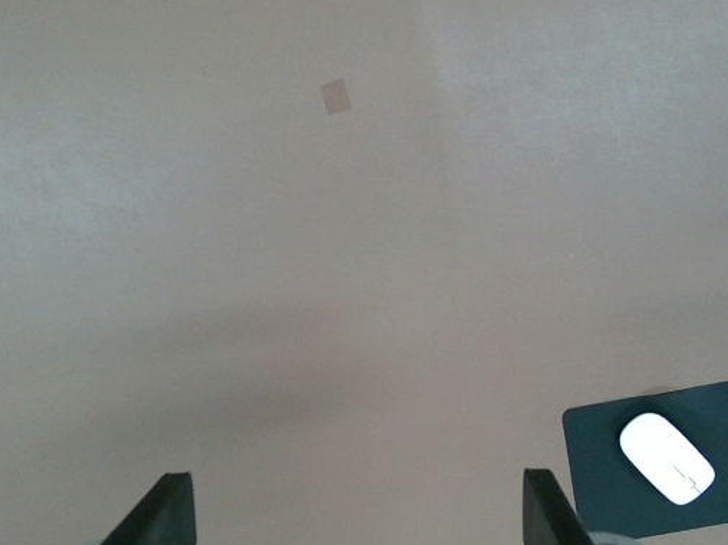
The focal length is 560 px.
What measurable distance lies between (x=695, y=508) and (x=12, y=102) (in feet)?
2.678

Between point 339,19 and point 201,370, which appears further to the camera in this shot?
point 201,370

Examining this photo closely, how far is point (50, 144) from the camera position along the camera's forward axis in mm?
564

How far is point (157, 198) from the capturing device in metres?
0.566

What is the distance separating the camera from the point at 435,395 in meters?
0.577

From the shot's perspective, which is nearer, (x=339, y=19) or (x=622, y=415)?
(x=339, y=19)

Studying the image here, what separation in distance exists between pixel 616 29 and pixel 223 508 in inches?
24.94

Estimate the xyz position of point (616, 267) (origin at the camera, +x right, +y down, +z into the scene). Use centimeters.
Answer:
(25.4, -0.5, 54.4)

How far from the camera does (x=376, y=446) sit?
0.589 m

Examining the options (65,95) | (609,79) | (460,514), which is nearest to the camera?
(609,79)

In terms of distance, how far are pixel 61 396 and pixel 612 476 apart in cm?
59.1

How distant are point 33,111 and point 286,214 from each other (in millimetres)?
266

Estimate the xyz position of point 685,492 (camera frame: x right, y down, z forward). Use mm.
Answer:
(331, 227, 550)

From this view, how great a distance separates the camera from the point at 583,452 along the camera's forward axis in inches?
22.55

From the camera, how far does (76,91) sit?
554 millimetres

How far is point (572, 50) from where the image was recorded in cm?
51.7

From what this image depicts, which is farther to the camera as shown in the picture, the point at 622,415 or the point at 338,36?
the point at 622,415

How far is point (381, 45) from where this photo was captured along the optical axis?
52.8 cm

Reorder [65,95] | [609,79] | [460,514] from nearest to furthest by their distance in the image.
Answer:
[609,79] → [65,95] → [460,514]

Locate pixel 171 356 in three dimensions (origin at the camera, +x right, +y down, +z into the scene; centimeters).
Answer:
(-19.9, 8.7, 58.9)

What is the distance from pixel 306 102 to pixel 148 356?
1.008 ft

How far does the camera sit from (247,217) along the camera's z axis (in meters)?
0.562

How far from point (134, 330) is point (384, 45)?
382 millimetres
